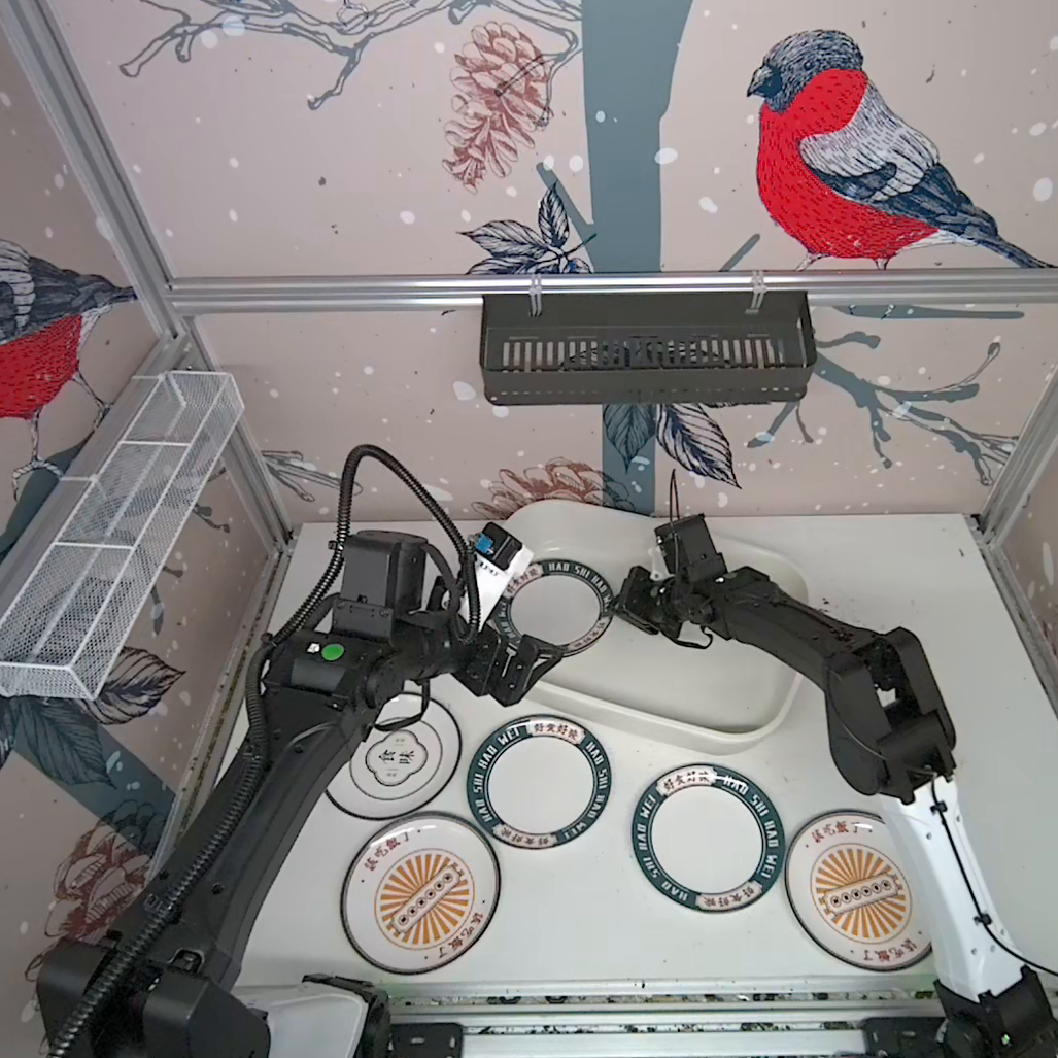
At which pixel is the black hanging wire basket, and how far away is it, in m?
(578, 347), 1.080 m
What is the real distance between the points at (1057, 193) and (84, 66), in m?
1.078
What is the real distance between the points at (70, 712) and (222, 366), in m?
0.506
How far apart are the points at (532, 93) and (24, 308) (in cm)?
57.2
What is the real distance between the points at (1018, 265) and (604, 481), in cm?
63.5
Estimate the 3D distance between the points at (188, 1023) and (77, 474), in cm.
63.2
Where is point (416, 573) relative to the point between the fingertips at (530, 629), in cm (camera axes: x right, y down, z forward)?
-7.7, -5.5, -16.4
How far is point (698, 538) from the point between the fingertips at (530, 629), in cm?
24.3
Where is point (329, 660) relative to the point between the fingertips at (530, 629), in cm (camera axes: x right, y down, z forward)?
-12.3, 1.0, -23.5
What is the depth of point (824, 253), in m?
0.945
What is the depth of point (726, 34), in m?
0.777
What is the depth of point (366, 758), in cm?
96.6
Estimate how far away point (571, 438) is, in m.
1.147
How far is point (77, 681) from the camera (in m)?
0.648
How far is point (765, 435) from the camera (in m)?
1.157
